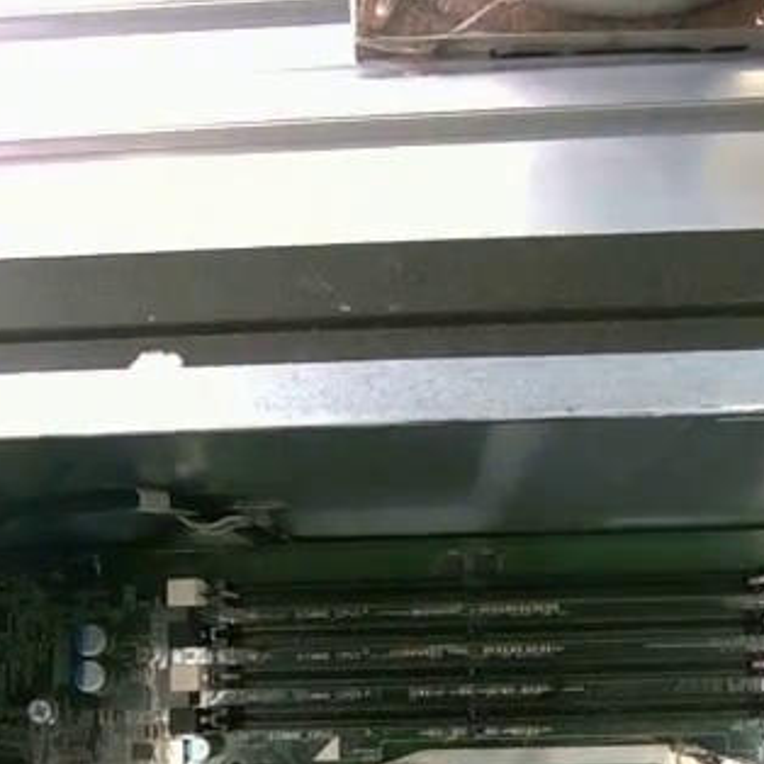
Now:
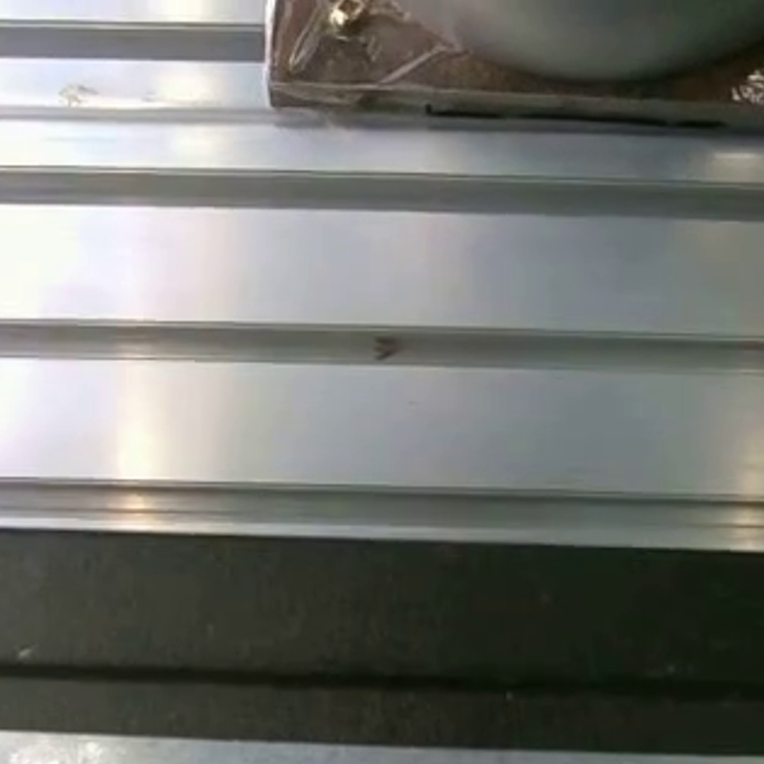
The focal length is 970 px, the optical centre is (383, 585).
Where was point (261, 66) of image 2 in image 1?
[347, 26]
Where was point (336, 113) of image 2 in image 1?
[413, 62]
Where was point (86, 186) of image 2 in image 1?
[203, 140]
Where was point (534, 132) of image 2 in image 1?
[584, 67]
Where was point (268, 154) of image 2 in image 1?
[357, 102]
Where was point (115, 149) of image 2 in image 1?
[225, 107]
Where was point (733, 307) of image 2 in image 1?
out of view
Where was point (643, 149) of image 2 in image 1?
[680, 74]
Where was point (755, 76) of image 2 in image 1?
out of view
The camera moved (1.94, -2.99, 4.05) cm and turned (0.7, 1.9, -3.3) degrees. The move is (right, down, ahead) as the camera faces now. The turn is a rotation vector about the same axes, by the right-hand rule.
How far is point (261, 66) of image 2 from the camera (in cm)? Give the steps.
Match in image 1: (347, 26)
Lens distortion: small
With the camera's turn undone = (347, 26) rotated by (-0.7, -1.9, 3.3) degrees = (347, 39)
Parallax in x = 347 − 261 = 86 px
Pixels from centre = 347 − 383 = -36 px
Depth = (focal length × move right − pixels from centre × move ahead) / parallax = (970 × 1.94 − (-36) × 4.05) / 86 = (1881.8 − (-145.8)) / 86 = 2027.6 / 86 = 23.6 cm
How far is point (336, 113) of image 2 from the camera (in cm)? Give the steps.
Match in image 1: (413, 62)
Lens distortion: small
With the camera's turn undone = (413, 62) rotated by (-0.7, -1.9, 3.3) degrees = (410, 79)
Parallax in x = 410 − 336 = 74 px
Pixels from centre = 410 − 383 = 27 px
Depth = (focal length × move right − pixels from centre × move ahead) / parallax = (970 × 1.94 − 27 × 4.05) / 74 = (1881.8 − 109.35) / 74 = 1772.45 / 74 = 24.0 cm
